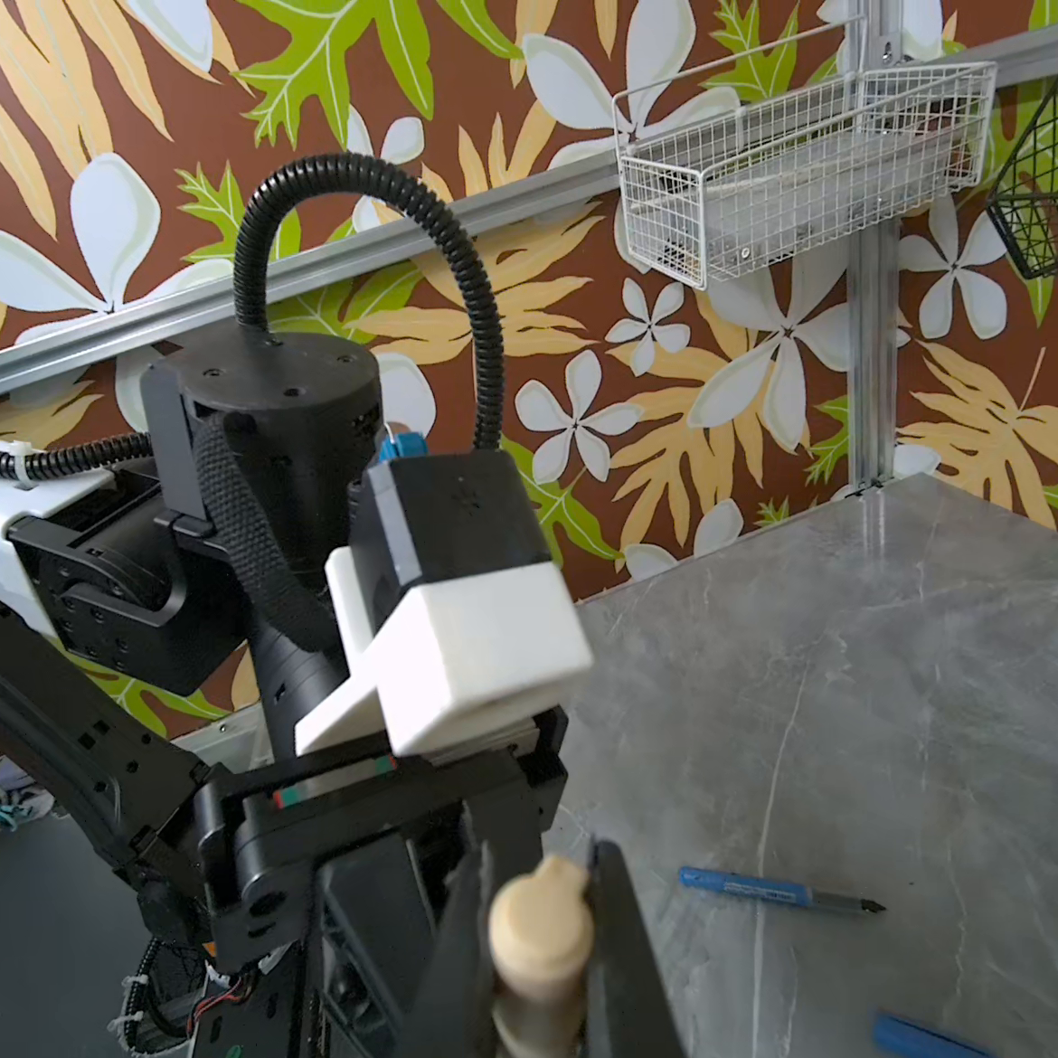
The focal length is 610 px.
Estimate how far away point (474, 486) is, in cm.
11.6
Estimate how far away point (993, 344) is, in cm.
60.1
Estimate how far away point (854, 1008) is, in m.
0.337
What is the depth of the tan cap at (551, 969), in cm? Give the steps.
Real span: about 1.1 cm
Edge pixels: (493, 969), (588, 969)
Span in the image = 588 - 493 = 95 px
Distance = focal length * real span / span in the image = 610 * 1.1 / 95 = 7.1 cm
